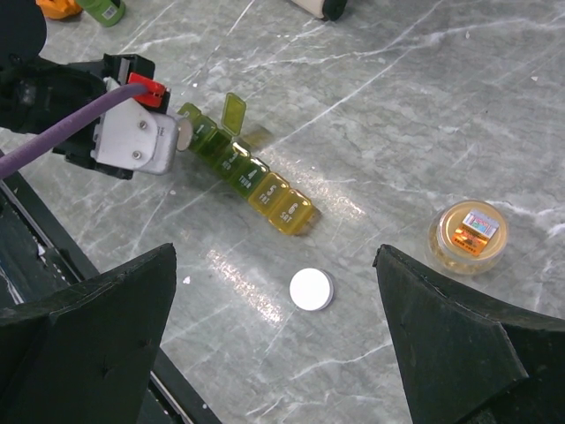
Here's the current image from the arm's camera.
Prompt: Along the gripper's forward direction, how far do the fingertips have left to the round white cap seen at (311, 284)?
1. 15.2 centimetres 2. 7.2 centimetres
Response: 2

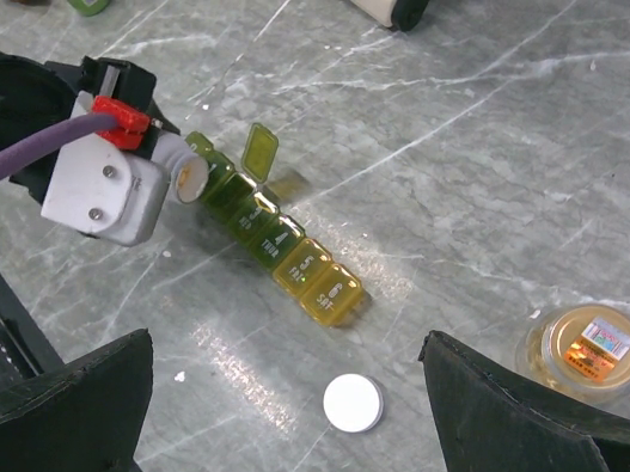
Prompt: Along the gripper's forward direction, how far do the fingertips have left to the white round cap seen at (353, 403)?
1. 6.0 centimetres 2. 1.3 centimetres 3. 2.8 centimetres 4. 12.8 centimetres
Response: 1

